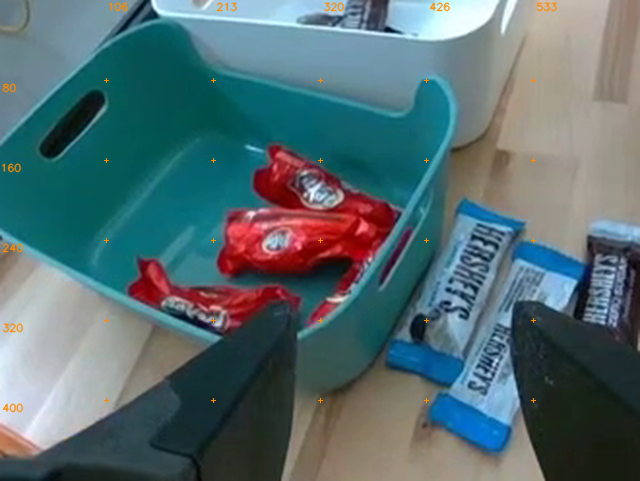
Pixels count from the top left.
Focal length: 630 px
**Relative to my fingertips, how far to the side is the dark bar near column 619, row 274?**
Taken left-right from the claw, the dark bar near column 619, row 274 is located 106 millimetres to the right.

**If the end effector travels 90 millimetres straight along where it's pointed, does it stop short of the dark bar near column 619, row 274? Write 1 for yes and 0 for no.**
1

